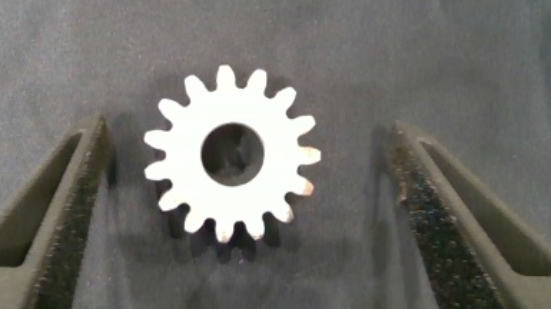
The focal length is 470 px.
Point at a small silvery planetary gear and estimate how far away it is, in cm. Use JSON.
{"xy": [229, 113], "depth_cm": 11.0}
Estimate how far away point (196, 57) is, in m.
0.134
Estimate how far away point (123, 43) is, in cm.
13.2
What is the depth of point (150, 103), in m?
0.134
